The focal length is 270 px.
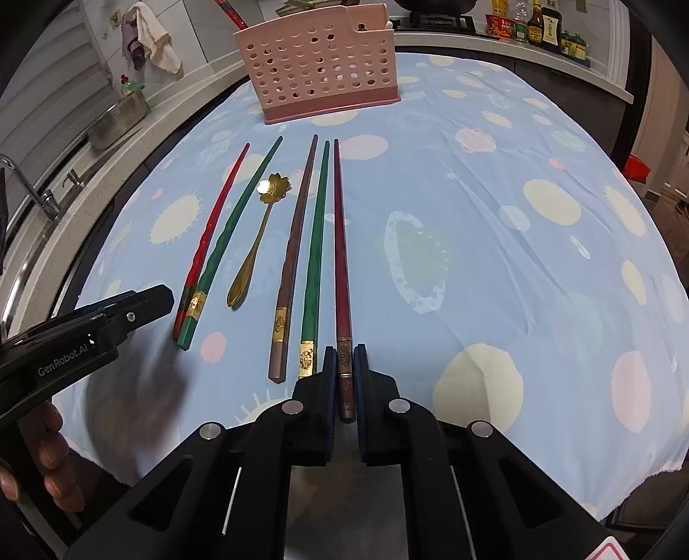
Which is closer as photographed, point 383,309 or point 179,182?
point 383,309

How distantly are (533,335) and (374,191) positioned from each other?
142mm

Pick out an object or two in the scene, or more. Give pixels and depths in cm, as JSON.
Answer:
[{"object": "dark red chopstick", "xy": [339, 259], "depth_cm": 15.7}, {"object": "holder", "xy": [318, 60], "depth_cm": 22.7}]

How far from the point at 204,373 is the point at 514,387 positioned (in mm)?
164

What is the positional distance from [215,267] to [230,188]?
0.096 m

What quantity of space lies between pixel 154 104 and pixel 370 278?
112.3 cm

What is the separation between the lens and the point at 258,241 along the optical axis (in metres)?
0.178

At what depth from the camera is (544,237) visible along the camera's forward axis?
14.0cm

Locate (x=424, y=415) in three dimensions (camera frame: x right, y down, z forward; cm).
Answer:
(2.4, 3.8, 7.2)

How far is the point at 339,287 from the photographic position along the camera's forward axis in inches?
5.76

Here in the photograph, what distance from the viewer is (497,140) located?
0.667ft

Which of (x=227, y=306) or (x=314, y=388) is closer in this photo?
(x=314, y=388)

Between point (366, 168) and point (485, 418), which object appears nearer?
point (485, 418)

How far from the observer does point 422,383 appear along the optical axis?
0.371ft

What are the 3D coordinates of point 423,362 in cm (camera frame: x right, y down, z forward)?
(3.6, 3.4, 11.8)

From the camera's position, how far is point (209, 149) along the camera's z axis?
29.0 cm

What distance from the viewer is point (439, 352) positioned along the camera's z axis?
0.390 feet

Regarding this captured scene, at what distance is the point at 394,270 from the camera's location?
5.79 inches
